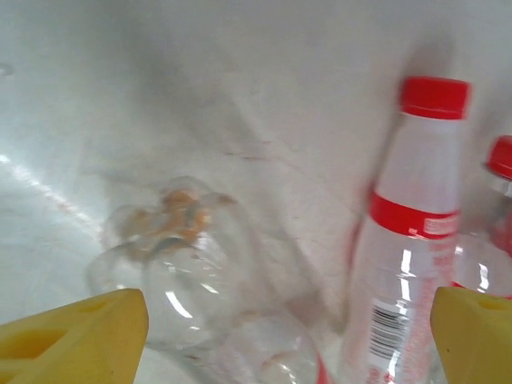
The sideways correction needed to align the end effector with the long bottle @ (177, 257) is 4.8 centimeters left.
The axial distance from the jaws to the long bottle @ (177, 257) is 5.6 centimeters.
